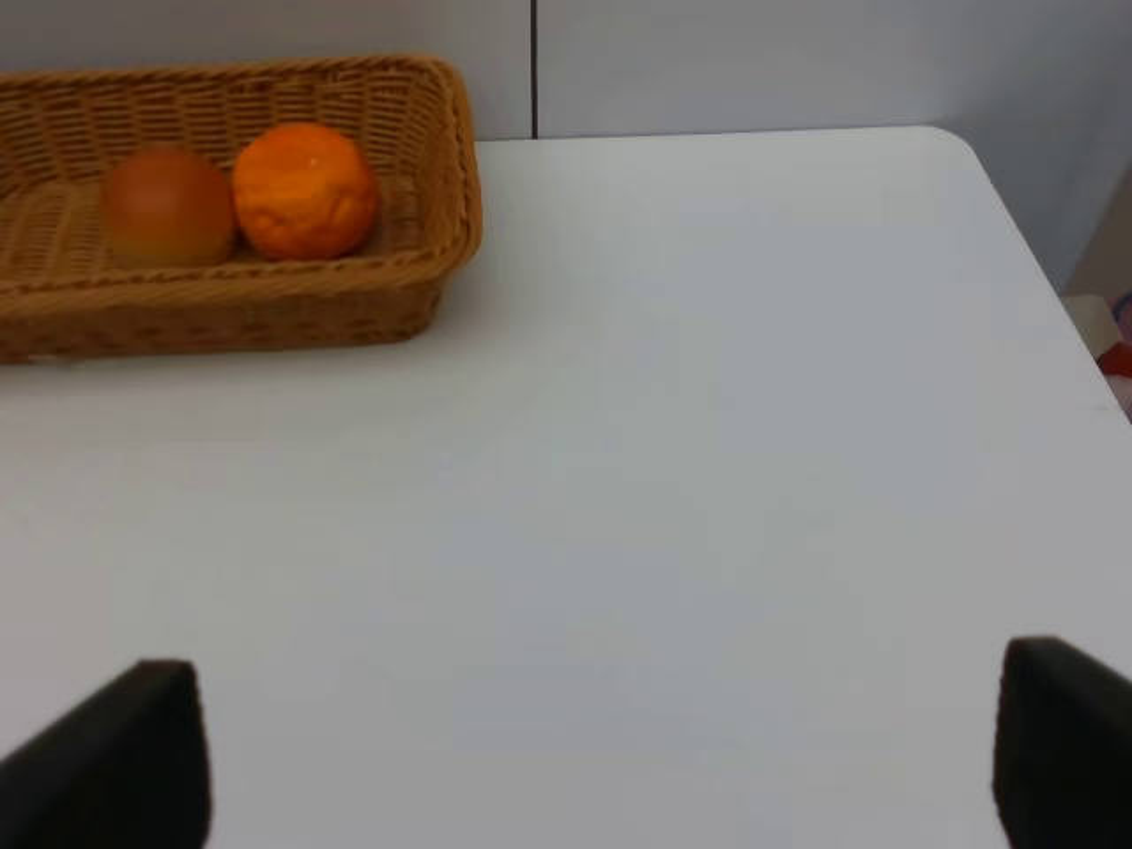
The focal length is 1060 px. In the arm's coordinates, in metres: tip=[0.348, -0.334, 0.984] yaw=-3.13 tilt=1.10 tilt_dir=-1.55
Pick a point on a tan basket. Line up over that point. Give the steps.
Tan basket: at (267, 310)
Spot straight below the gripper: below the picture
Error right in the picture ~ -0.144 m
Error up in the picture ~ 0.311 m
Picture right, in the arm's axes = (cos(yaw), sin(yaw)) = (cos(-3.13), sin(-3.13)) = (-1.000, -0.012)
Picture up, in the arm's axes = (-sin(yaw), cos(yaw)) = (0.012, -1.000)
Move = error right * picture right + error up * picture up = -0.144 * (-1.000, -0.012) + 0.311 * (0.012, -1.000) = (0.148, -0.309) m
Goal = tip + move = (0.348, -0.334) + (0.148, -0.309) = (0.496, -0.643) m
Length of the move = sqrt(0.148**2 + (-0.309)**2) = 0.343 m
Lined up already (within 0.02 m)? 0.343 >= 0.02, so no
